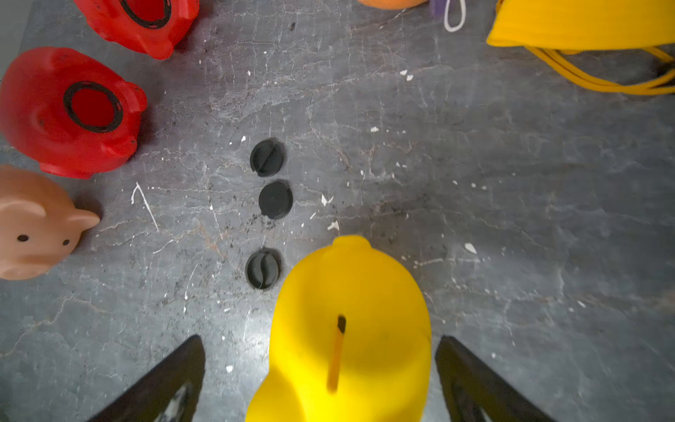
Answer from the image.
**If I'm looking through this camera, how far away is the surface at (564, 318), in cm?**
16.7 centimetres

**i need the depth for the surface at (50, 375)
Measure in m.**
0.300 metres

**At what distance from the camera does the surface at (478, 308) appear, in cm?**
18.2 centimetres

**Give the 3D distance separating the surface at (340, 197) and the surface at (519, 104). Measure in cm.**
15.8 centimetres

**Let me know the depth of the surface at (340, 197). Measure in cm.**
21.9 centimetres

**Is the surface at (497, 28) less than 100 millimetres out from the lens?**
No

